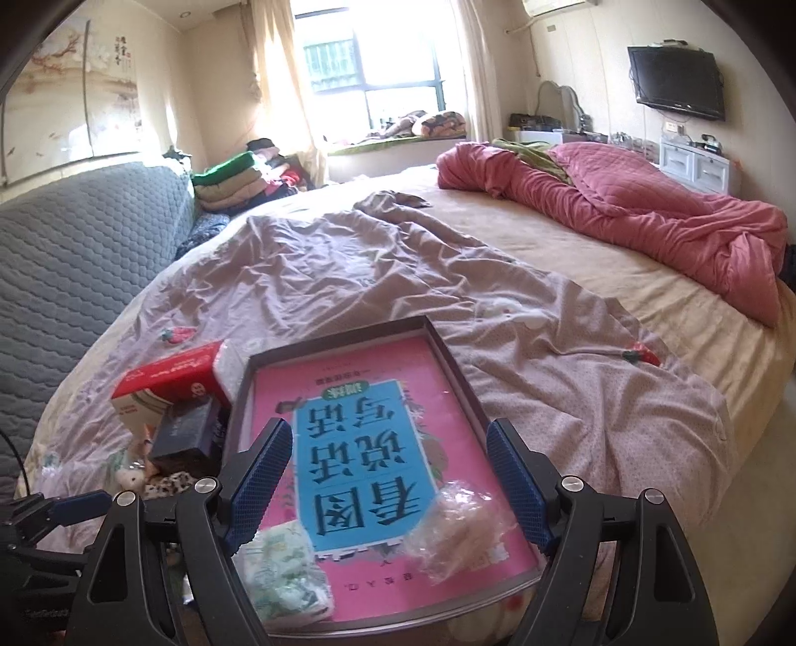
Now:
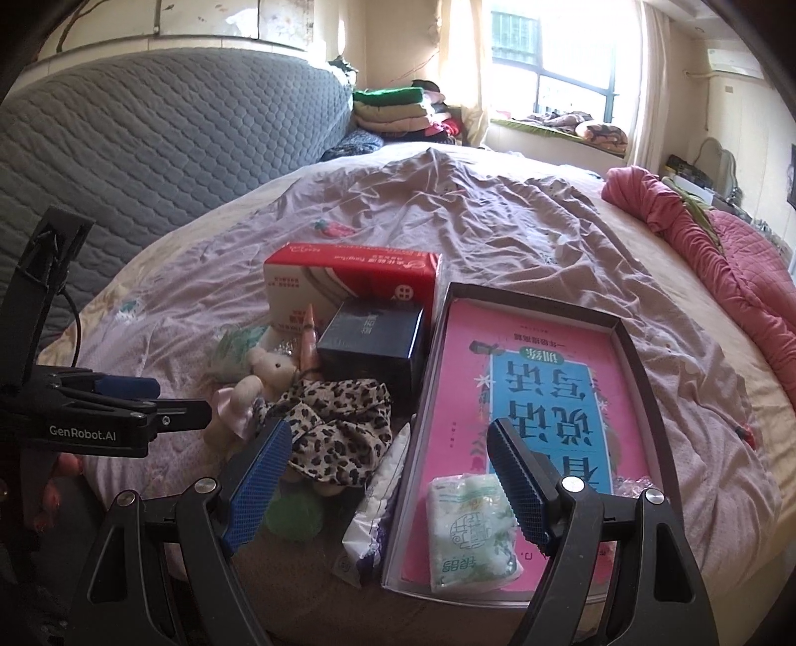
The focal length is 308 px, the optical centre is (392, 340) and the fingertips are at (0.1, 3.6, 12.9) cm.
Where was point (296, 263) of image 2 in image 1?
[127, 392]
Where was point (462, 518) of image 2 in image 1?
[260, 565]
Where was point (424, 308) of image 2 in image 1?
[213, 397]
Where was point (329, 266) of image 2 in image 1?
[146, 387]
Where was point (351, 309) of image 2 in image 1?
[170, 416]
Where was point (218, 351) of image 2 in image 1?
[106, 480]
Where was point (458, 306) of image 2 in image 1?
[262, 375]
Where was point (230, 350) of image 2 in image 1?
[111, 476]
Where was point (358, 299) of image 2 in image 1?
[174, 405]
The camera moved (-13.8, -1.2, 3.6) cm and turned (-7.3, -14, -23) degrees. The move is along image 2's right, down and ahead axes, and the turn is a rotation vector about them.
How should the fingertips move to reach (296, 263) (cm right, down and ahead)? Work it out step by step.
Same point in image 1: (127, 392)
Lens distortion: too large to triangulate
Depth ~ 28.6 cm
Right of the camera ~ -9.4 cm
Down from the camera ~ -7.6 cm
From the fingertips = (right, down, depth) - fingertips = (-9.4, -7.6, 28.6) - (0.1, 3.6, 12.9) = (-9.5, -11.2, 15.7) cm
If I closed now, would that point be between the fingertips? no
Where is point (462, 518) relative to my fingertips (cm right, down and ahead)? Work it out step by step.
Same point in image 1: (260, 565)
Lens distortion: too large to triangulate
Depth ~ 15.5 cm
Right of the camera ~ 4.1 cm
Down from the camera ~ 10.4 cm
From the fingertips = (right, down, depth) - fingertips = (4.1, 10.4, 15.5) - (0.1, 3.6, 12.9) = (4.0, 6.8, 2.6) cm
If I closed now, would that point be between the fingertips? no
